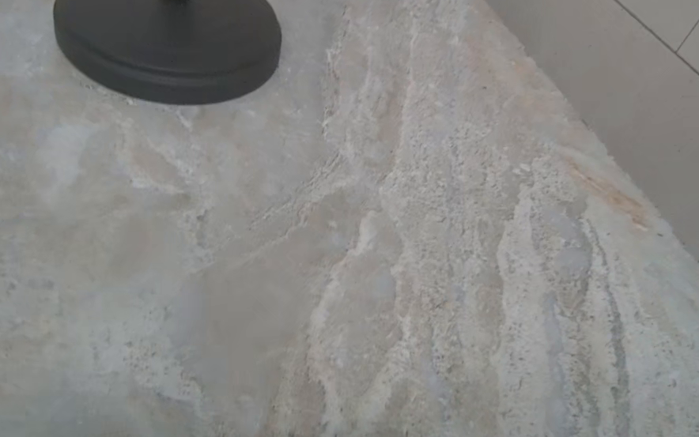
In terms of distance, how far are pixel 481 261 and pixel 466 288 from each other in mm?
17

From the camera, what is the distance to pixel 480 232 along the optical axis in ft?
0.82

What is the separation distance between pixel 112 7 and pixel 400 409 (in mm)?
223

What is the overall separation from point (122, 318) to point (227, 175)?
0.07 meters

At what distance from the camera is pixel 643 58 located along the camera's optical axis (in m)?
0.35

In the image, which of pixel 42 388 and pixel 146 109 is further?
pixel 146 109

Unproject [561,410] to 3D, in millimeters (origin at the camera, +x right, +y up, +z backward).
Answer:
(79, -66, -200)

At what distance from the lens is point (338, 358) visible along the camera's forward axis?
0.631ft

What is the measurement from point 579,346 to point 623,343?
0.02 m

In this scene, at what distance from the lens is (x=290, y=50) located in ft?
1.01

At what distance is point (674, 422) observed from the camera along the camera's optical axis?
8.19 inches

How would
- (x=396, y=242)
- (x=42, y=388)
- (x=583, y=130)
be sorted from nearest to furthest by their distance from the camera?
(x=42, y=388), (x=396, y=242), (x=583, y=130)

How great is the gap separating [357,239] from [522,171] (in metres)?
0.11

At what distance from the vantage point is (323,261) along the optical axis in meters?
0.22

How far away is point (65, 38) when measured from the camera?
0.821 ft

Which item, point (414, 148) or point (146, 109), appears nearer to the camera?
point (146, 109)

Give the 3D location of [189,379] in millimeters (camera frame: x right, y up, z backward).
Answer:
(-52, -48, -176)

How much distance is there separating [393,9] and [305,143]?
0.16 m

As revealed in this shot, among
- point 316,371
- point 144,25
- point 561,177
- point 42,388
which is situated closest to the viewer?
point 42,388

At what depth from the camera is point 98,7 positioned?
0.857 ft

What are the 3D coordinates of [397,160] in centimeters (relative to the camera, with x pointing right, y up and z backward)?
(2.4, 2.8, -26.9)

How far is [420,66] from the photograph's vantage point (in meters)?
0.33

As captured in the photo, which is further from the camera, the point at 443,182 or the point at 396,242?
the point at 443,182
